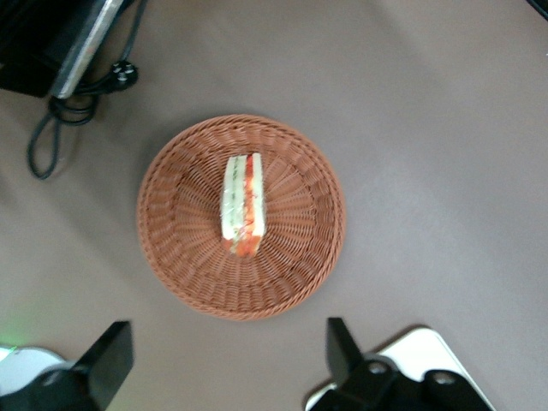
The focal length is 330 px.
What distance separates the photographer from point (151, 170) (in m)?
0.454

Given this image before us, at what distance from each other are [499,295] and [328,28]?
0.493 m

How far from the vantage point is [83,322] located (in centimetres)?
55.0

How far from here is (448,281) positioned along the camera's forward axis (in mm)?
529

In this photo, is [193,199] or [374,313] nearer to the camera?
[193,199]

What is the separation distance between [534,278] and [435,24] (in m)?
0.421

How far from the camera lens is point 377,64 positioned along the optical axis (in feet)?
1.580

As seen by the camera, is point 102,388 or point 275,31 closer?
point 102,388

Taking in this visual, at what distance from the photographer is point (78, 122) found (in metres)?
0.494

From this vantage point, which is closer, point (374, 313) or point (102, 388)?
point (102, 388)

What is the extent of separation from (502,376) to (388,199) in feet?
1.181

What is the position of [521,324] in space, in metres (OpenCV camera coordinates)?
(0.399, 0.186, 0.537)

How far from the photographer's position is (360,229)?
51.9 cm

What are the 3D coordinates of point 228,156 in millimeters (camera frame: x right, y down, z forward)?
(-71, -79, 493)

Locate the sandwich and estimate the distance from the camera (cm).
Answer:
(242, 204), 41.4 cm

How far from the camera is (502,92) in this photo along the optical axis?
485 mm

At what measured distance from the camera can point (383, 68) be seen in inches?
18.99

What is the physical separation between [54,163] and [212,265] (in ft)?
0.950

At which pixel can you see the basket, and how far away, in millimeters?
[180,258], 514 millimeters
